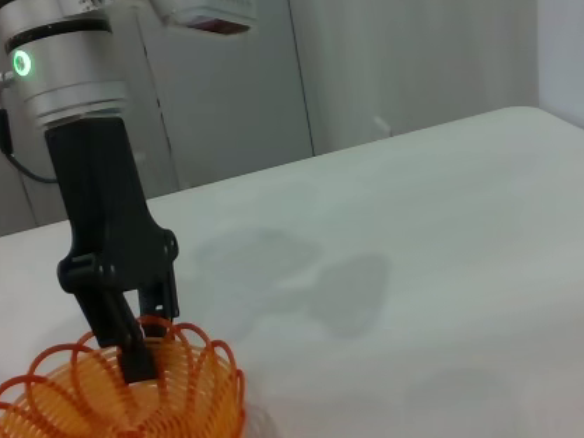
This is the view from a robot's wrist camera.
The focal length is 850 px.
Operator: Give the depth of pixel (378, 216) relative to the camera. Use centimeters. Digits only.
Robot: 68.6
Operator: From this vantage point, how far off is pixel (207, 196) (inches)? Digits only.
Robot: 30.0
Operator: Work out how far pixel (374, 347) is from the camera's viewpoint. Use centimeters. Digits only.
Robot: 52.9
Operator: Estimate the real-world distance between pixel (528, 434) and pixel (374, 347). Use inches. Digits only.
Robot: 4.5
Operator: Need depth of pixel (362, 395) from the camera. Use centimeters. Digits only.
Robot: 49.1
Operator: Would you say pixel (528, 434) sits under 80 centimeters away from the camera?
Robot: yes
